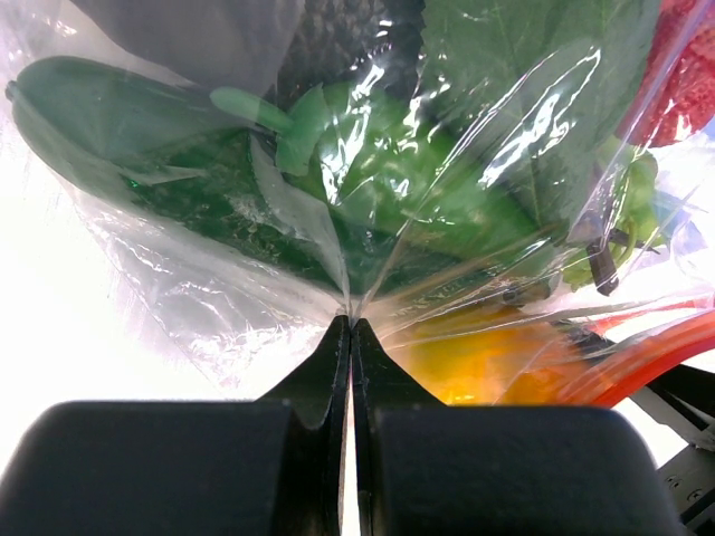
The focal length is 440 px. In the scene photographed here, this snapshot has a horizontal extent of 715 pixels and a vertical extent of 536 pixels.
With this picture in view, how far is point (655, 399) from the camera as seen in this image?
175 mm

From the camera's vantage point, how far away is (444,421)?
0.108 ft

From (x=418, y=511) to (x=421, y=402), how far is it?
5.1 centimetres

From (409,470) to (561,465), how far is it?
0.036 ft

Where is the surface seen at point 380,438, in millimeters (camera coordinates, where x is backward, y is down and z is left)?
(-35, 13, -2)

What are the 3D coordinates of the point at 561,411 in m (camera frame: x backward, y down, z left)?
(-0.034, 0.011, -0.016)

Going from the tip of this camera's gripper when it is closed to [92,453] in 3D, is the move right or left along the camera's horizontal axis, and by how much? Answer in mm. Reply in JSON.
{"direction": "left", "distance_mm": 17}

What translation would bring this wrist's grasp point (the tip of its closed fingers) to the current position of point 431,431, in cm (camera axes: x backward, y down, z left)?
(11.7, -0.7, -0.7)

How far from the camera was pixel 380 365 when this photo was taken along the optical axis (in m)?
0.10

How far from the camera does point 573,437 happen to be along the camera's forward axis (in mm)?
32

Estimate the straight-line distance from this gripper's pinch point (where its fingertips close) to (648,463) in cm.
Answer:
12.1

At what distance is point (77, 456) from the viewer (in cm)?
3.1

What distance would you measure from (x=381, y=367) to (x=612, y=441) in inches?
2.68

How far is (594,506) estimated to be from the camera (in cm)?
2.9

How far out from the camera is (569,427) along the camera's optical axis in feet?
0.11

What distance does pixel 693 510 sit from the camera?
0.520 ft

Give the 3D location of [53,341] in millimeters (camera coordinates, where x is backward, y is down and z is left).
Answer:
(-156, 25, 111)

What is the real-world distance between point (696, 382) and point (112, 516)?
0.662ft

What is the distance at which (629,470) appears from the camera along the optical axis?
0.100ft
